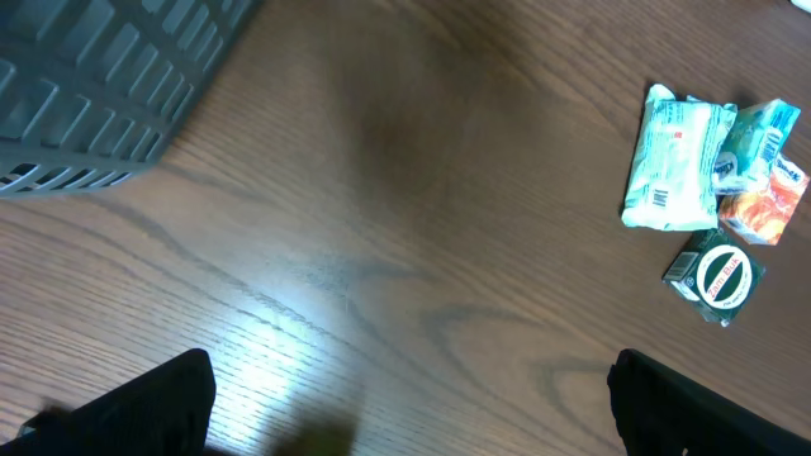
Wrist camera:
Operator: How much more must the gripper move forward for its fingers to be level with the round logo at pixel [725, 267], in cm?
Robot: 23.5 centimeters
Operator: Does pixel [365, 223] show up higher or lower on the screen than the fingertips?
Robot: higher
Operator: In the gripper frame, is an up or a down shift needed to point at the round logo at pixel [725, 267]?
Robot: down
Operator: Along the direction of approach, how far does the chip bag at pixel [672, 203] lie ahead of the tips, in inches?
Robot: 9.8 inches
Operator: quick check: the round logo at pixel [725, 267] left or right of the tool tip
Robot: right
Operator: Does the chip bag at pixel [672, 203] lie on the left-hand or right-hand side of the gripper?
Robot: right
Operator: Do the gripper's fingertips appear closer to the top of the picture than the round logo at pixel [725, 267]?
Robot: no
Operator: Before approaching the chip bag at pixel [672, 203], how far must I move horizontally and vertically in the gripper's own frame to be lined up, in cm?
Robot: right 22.2 centimeters and down 6.0 centimeters
